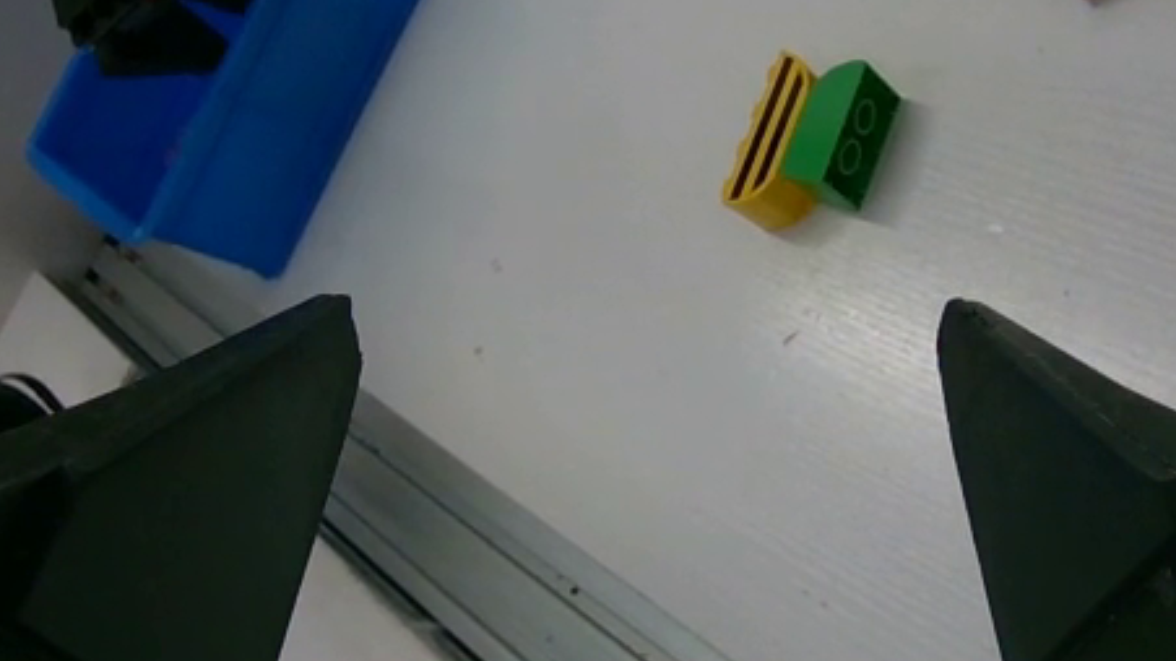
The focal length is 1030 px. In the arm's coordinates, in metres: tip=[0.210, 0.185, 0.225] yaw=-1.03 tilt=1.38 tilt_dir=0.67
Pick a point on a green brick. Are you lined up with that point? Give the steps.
Green brick: pixel (849, 115)
Spot straight below the gripper: (1070, 519)
Offset right in the picture ≈ -0.045 m
Offset up in the picture ≈ 0.138 m
Picture right, in the arm's axes = (cos(yaw), sin(yaw)) = (cos(-1.03), sin(-1.03)) = (0.515, -0.857)
Picture up, in the arm's axes = (-sin(yaw), cos(yaw)) = (0.857, 0.515)
Move = offset right * picture right + offset up * picture up = -0.045 * (0.515, -0.857) + 0.138 * (0.857, 0.515) = (0.095, 0.110) m
Goal = tip + move = (0.210, 0.185) + (0.095, 0.110) = (0.305, 0.295) m
Distance to move = sqrt(0.095^2 + 0.110^2) = 0.145 m
Lined up (within 0.02 m)? 0.145 >= 0.02, so no
